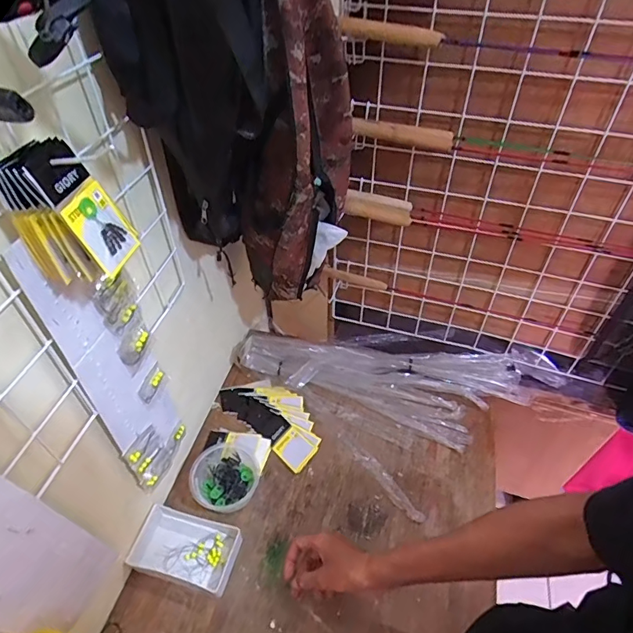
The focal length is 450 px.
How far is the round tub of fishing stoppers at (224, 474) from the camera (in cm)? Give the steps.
Edge pixels: (189, 478), (260, 478)
Actual size ≈ 11.0 cm
Size in pixels = 260 − 189 = 71 px
Distance = focal length × actual size / size in pixels = 450 × 11.0 / 71 = 69.7 cm
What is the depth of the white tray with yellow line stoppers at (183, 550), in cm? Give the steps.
Edge pixels: (138, 533), (234, 564)
Actual size ≈ 14.4 cm
Size in pixels = √((234 − 138)² + (564 − 533)²) = 101 px
Distance = focal length × actual size / size in pixels = 450 × 14.4 / 101 = 64.2 cm
